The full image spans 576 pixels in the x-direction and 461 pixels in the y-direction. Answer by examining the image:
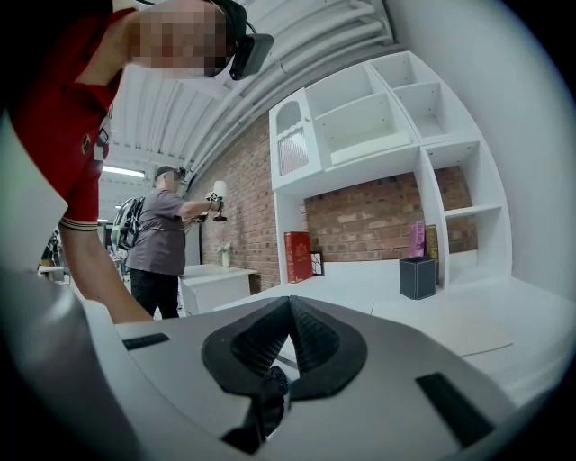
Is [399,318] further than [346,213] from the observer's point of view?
No

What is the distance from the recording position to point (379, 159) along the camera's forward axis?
0.468 m

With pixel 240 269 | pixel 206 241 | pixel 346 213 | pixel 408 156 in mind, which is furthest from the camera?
pixel 206 241

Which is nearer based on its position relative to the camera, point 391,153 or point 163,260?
point 391,153

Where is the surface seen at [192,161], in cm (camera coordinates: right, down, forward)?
(-180.8, -125.5, 208.5)

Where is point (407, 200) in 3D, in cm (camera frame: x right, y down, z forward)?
(64.3, -15.5, 59.8)

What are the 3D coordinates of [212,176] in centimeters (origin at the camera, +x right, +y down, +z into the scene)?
(-133.7, -92.7, 213.0)

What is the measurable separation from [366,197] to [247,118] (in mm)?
1763

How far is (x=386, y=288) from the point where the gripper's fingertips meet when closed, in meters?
0.545

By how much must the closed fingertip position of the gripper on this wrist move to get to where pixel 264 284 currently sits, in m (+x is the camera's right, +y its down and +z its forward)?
(-0.229, 0.482, 1.125)

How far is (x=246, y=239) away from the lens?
4.668 ft

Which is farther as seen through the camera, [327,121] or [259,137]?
[259,137]

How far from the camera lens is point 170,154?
2139 mm

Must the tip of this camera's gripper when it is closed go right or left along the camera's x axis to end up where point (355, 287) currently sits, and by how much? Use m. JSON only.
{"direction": "right", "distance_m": 0.292}

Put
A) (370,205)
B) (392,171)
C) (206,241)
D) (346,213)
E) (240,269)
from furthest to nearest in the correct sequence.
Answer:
(206,241) > (240,269) > (346,213) > (370,205) > (392,171)

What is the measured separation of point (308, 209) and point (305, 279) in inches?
19.18

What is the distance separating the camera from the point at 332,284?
2.006 ft

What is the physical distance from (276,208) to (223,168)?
1687 millimetres

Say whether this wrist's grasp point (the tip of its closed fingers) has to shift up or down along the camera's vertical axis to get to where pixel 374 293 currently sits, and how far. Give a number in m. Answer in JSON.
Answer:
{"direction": "down", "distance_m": 0.184}

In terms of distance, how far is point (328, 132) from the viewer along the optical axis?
0.703 m

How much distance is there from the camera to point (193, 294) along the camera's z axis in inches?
33.72

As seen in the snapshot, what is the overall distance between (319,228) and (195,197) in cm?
296.8

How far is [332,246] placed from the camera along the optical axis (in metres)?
0.854

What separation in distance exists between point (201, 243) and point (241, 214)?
56.84 inches

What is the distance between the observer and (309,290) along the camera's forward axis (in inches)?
22.55

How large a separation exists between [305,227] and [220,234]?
1.357m

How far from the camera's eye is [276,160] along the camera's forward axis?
0.738 metres
